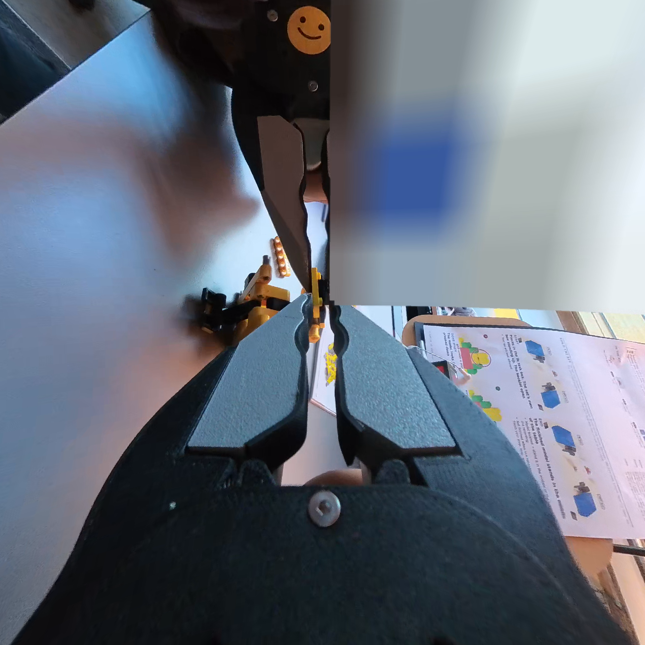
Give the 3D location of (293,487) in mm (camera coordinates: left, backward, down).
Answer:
(6, -53, 32)

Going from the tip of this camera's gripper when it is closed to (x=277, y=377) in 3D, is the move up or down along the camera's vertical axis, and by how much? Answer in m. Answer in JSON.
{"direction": "down", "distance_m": 0.031}

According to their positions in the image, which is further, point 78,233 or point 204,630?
point 78,233

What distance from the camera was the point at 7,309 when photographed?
3.85 inches

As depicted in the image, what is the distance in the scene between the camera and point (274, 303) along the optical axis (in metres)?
0.164

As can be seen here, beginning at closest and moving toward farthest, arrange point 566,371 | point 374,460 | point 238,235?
point 374,460 → point 238,235 → point 566,371

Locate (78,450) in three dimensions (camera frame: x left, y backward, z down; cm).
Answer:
(9.7, -10.8, 5.1)

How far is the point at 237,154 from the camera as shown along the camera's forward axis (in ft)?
0.766

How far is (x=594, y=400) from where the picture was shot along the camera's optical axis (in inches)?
16.35

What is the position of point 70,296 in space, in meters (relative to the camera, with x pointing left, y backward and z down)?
(0.107, -0.115, -0.011)

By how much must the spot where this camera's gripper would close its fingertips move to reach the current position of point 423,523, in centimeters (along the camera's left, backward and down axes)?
(-1.8, 10.5, 5.0)

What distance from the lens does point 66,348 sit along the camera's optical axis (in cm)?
11.0

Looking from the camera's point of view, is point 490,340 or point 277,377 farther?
point 490,340

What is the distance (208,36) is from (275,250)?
0.494ft

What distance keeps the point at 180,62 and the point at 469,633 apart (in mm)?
299

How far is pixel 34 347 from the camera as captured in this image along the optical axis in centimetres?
10.2

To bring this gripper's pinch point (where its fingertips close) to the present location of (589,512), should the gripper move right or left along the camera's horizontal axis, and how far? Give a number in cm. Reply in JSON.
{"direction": "right", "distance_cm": 33.9}

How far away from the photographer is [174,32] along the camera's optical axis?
17.9 centimetres

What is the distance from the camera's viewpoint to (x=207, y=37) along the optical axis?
18.6 centimetres

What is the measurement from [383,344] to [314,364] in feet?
0.631

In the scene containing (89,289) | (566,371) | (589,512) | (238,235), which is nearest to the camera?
(89,289)

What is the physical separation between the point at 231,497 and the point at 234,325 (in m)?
0.152

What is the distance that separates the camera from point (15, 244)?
0.103m

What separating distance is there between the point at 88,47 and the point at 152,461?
140.0cm

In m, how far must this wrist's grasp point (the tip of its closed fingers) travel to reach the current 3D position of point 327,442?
0.186

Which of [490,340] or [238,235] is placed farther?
[490,340]

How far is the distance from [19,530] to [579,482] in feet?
1.757
